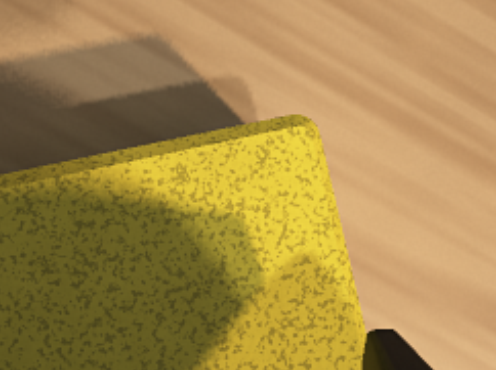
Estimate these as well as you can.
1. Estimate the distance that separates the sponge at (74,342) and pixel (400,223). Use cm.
The vector from the sponge at (74,342) to pixel (400,223) has a length of 7.3cm.
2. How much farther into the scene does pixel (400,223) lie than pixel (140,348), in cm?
The range offset of pixel (400,223) beyond pixel (140,348) is 4.6cm.
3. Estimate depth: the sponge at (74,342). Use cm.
Along the camera's viewing axis, the sponge at (74,342) is 10.5cm out.
